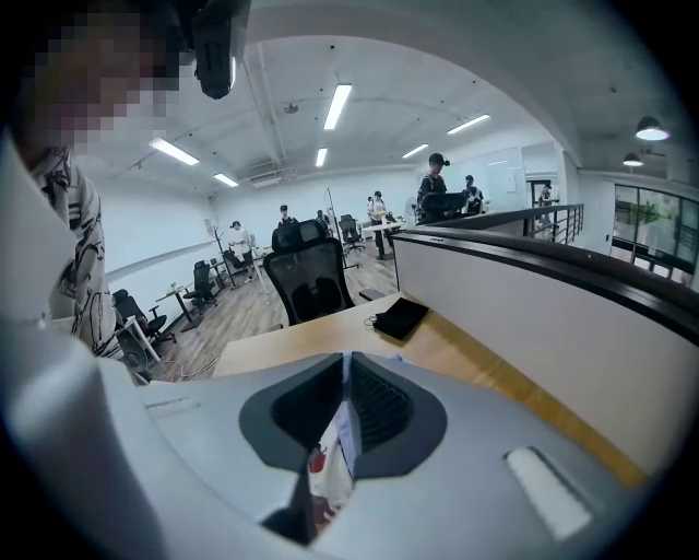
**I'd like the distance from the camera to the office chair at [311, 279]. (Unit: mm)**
It's roughly 1070 millimeters from the lens.

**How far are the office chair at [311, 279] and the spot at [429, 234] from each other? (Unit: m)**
Straight line: 0.77 meters.

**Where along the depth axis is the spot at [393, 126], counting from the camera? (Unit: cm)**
378 centimeters.

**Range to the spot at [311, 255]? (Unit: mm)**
The depth is 1069 millimeters.

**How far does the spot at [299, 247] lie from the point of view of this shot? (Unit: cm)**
Looks like 104 centimeters.

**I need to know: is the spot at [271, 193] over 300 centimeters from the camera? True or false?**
true

